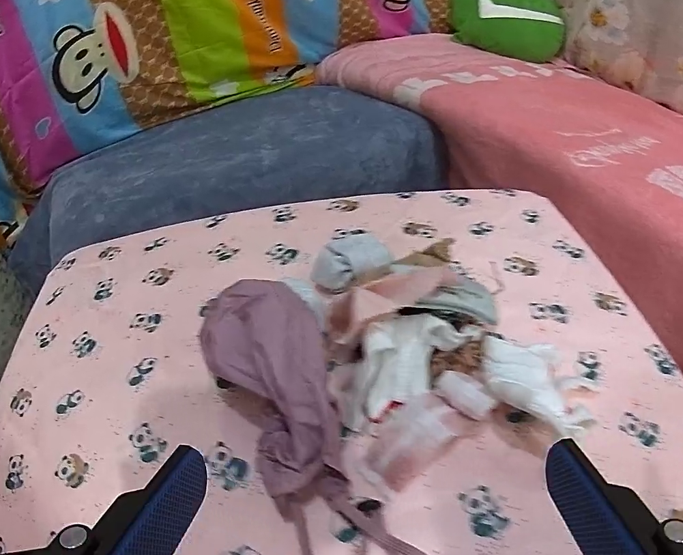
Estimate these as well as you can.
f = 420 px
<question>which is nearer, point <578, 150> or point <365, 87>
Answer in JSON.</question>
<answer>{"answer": "point <578, 150>"}</answer>
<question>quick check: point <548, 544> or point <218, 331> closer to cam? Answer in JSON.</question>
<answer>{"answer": "point <548, 544>"}</answer>
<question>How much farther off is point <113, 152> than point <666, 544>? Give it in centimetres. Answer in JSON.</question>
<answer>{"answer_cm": 68.9}</answer>
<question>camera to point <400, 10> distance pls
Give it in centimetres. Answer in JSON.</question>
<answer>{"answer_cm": 95.0}</answer>
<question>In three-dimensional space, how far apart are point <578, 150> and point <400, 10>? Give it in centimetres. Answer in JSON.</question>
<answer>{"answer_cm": 71.0}</answer>
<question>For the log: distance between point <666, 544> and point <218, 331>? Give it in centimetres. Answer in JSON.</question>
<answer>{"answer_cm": 26.5}</answer>
